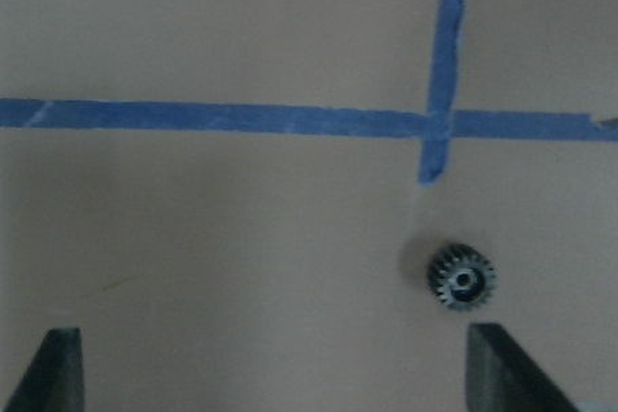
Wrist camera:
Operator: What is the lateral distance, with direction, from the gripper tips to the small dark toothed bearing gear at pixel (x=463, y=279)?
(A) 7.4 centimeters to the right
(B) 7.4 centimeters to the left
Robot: A
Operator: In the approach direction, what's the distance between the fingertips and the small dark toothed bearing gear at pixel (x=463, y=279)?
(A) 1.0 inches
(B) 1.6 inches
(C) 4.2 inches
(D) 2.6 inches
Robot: D
